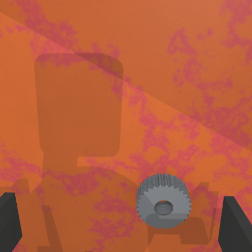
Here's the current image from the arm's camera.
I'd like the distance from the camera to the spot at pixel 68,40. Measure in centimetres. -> 9.7 centimetres.
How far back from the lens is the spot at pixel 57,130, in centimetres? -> 11.2 centimetres.
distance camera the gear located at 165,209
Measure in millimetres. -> 115 millimetres.
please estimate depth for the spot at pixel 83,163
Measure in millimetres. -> 117 millimetres.
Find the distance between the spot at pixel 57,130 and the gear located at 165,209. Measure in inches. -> 2.6 inches.
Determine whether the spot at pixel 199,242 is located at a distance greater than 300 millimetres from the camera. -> No.
